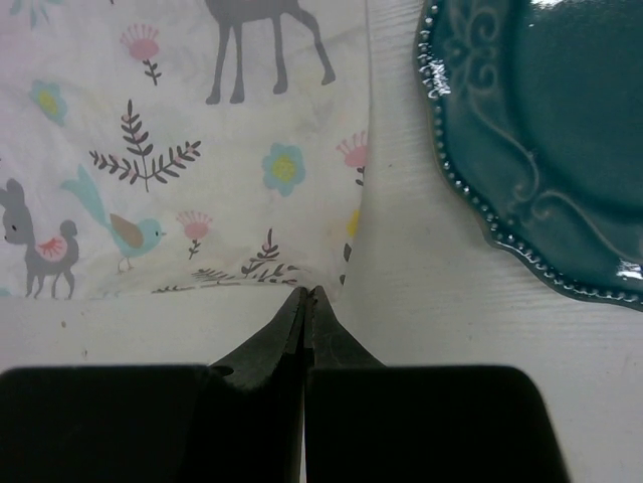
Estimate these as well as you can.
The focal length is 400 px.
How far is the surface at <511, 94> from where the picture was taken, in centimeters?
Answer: about 16.0 cm
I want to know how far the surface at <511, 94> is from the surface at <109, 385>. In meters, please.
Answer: about 0.174 m
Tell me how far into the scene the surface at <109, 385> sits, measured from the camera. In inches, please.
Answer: about 1.3 in
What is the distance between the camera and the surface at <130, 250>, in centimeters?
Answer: about 24.7 cm
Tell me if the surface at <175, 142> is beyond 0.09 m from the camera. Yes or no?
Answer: yes
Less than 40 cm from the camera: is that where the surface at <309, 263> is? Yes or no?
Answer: yes
